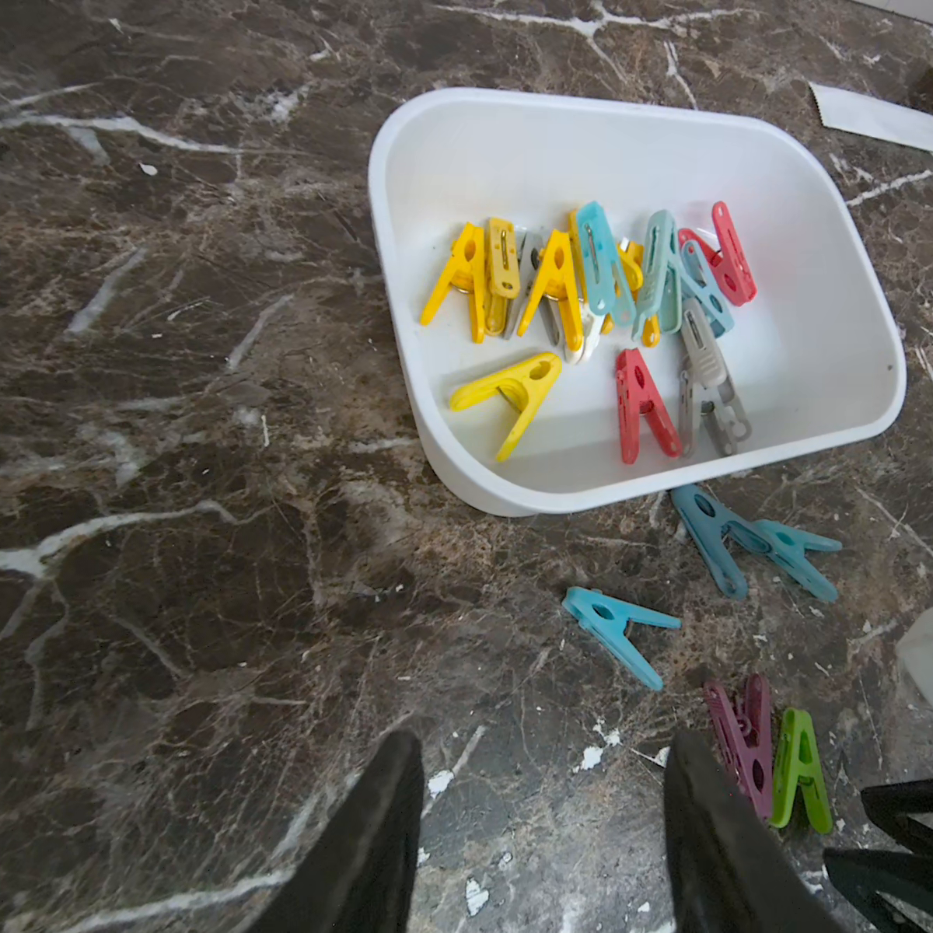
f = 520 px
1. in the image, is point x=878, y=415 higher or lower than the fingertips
Higher.
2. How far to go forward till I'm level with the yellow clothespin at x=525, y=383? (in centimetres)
16.4
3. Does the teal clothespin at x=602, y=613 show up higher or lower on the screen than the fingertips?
Higher.
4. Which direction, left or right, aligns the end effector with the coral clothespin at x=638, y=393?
right
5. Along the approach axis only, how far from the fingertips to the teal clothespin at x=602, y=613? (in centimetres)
11.6
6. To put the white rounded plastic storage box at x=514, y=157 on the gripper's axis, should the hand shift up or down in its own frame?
up
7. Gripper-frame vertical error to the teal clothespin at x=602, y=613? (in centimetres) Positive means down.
7.0
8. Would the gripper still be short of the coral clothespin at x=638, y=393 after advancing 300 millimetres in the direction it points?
No.
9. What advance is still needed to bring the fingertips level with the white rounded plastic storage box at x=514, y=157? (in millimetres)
210
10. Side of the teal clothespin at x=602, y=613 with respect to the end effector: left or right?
right
